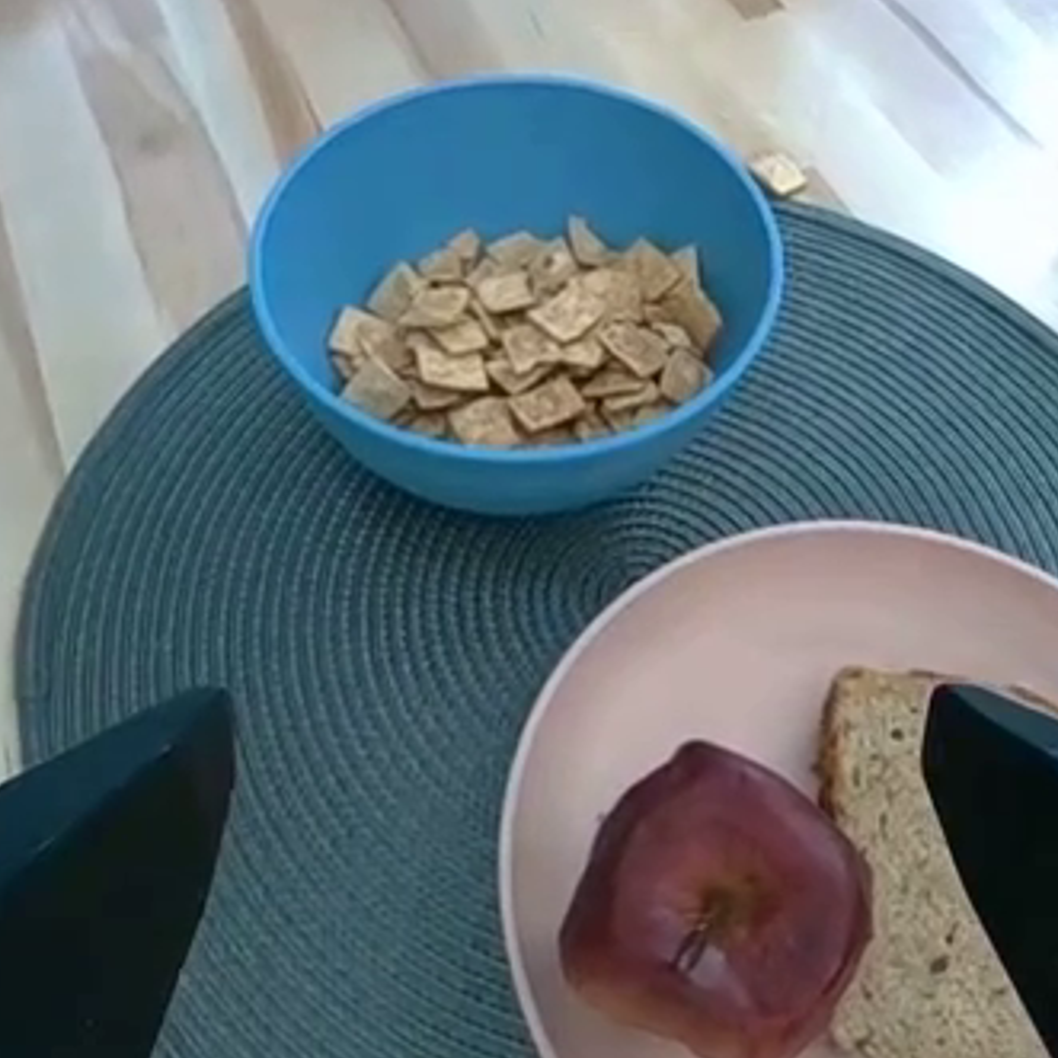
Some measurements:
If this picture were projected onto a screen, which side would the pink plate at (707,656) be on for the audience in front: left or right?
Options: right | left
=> right
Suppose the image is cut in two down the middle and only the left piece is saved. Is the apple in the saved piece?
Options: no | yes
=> no
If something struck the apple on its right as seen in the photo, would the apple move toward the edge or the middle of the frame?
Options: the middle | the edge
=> the middle
